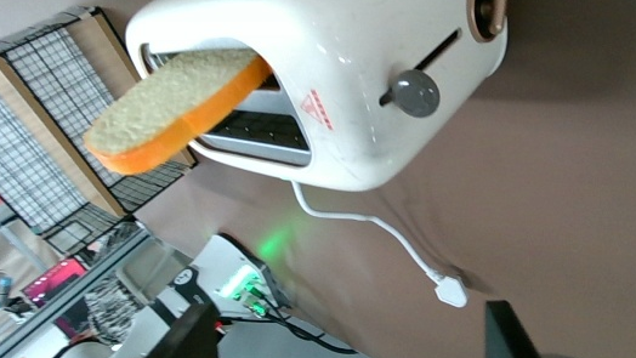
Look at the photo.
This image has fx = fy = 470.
The tan dial @ (487, 9) stays put; if you carried the toaster @ (344, 66) there, would you move it right or left across the image? Answer in JSON.
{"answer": "right"}
Toward the tan dial @ (487, 9) in the image: is the toaster @ (344, 66) moved up or down? Answer in JSON.
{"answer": "up"}
